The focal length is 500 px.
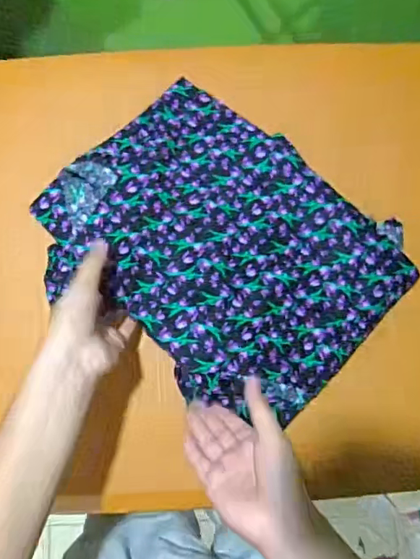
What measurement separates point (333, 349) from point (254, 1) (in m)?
0.769

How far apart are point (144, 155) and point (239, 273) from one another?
15.6 cm

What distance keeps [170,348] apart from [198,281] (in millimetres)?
67

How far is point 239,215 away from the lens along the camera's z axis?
490mm

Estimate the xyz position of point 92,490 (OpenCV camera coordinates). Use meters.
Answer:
(-0.113, 0.204, 0.478)

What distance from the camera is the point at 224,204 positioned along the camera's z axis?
492 mm

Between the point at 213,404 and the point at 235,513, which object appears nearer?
the point at 235,513

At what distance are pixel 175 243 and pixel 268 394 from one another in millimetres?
164

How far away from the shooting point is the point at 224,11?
3.202 feet

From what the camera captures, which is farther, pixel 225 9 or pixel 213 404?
pixel 225 9

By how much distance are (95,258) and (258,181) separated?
188 mm

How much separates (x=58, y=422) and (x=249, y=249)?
235 millimetres

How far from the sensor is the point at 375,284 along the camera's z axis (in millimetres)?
486

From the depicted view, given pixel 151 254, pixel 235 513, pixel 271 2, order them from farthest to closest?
pixel 271 2
pixel 151 254
pixel 235 513

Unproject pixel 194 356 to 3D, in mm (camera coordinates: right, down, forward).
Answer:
(-14, 69, 448)

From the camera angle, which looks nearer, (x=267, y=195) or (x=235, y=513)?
(x=235, y=513)

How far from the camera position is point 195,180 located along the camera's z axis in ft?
1.632

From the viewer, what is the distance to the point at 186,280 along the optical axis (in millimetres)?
461

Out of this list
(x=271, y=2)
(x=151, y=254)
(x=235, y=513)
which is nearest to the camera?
(x=235, y=513)

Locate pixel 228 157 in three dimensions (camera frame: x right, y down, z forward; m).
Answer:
(0.019, -0.126, 0.508)

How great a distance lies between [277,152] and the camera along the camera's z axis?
507 millimetres

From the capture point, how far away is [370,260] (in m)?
0.486

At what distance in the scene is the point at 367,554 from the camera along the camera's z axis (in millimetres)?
1136
